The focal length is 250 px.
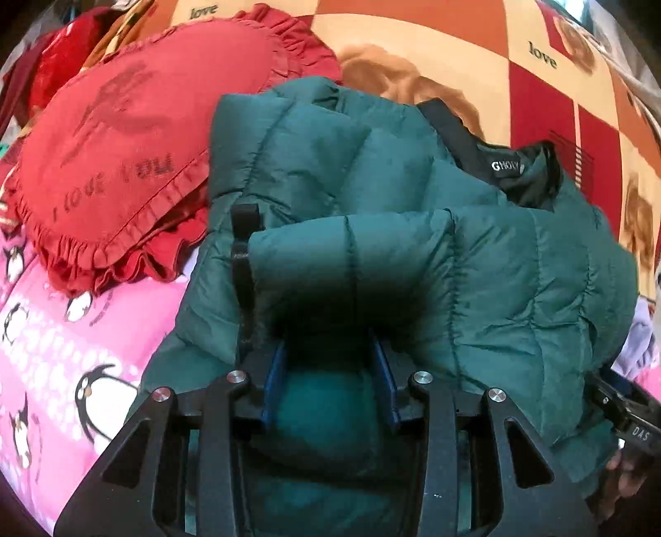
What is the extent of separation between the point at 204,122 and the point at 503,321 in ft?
0.841

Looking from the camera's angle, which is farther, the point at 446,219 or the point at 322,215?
the point at 322,215

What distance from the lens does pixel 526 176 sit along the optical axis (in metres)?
0.172

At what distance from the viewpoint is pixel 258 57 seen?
0.187m

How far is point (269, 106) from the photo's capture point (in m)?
0.139

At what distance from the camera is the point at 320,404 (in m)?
0.090

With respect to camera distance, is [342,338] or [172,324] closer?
[342,338]

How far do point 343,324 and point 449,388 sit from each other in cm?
5.4

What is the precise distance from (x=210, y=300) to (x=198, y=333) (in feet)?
0.061

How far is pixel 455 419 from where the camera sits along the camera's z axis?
0.056 m

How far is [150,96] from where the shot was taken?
146mm

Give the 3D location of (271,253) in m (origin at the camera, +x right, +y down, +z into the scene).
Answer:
(-0.020, -0.006, 0.090)

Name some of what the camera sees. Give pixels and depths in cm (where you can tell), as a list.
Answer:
- red heart-shaped ruffled pillow (124, 144)
- dark green quilted puffer jacket (474, 268): 11.4 cm

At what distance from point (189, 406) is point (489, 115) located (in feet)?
1.168

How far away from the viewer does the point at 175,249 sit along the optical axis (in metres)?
0.171

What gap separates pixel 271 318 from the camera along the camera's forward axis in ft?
0.337

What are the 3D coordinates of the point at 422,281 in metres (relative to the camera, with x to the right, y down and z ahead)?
(0.041, 0.005, 0.106)

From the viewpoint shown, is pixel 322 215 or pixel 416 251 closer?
pixel 416 251
